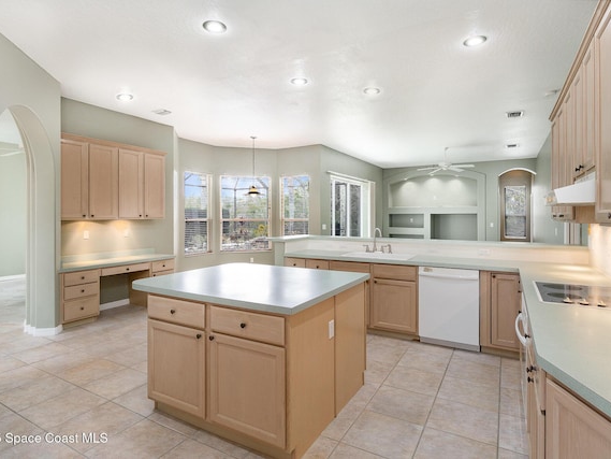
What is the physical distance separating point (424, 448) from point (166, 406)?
5.64 ft

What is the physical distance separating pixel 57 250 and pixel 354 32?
3972 millimetres

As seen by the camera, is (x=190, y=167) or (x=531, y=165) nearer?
(x=190, y=167)

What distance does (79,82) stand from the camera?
3.89m

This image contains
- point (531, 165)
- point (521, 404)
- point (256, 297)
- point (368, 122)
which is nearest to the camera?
point (256, 297)

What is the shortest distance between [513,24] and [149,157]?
474 cm

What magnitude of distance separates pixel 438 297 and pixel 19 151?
8.41 meters

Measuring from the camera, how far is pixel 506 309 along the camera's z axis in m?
3.40

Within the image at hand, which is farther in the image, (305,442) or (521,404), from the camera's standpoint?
(521,404)

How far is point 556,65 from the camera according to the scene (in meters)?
3.35

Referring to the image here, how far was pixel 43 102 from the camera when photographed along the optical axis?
3.73 metres

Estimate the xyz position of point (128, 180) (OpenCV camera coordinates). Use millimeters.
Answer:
(-2525, -705, 4962)

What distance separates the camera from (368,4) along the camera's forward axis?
2.44 m

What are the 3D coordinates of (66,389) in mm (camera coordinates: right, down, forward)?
(-1927, 1288, 2801)

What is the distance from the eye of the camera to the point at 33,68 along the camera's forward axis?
3.50 meters

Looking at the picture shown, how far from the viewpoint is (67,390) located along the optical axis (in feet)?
9.13

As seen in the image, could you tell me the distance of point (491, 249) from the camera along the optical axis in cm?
391

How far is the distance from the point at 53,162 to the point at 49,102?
2.15ft

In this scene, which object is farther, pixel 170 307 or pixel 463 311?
pixel 463 311

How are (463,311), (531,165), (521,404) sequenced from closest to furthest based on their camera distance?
(521,404) < (463,311) < (531,165)

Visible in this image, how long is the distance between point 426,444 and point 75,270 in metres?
4.14

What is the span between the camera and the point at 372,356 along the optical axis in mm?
3507

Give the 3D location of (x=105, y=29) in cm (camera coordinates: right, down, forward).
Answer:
(-161, -161, 281)
